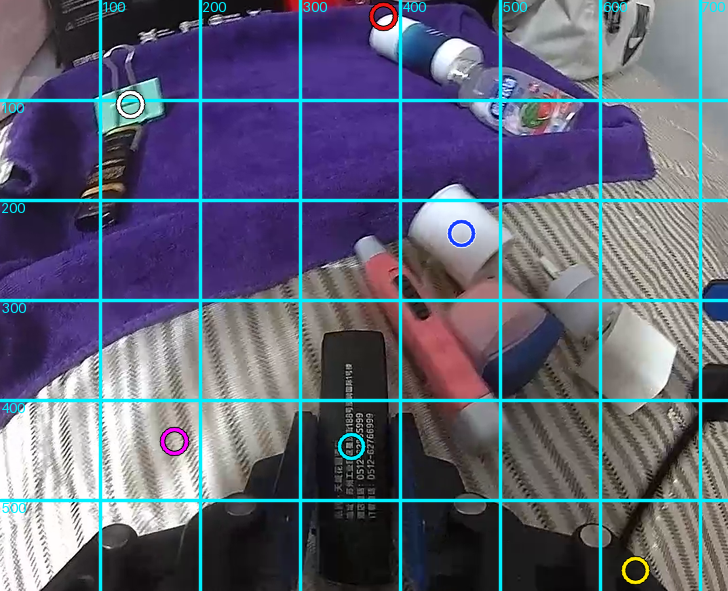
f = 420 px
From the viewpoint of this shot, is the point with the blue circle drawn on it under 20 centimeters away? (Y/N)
Y
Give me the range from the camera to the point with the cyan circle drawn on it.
11.2 centimeters
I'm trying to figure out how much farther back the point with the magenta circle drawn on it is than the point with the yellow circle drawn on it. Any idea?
6.6 centimeters
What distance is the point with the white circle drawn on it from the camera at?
20.4 centimeters
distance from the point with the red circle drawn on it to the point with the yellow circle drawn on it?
32.7 centimeters
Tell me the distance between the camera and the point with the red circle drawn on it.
25.5 centimeters
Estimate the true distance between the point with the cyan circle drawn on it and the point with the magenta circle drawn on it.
5.8 centimeters
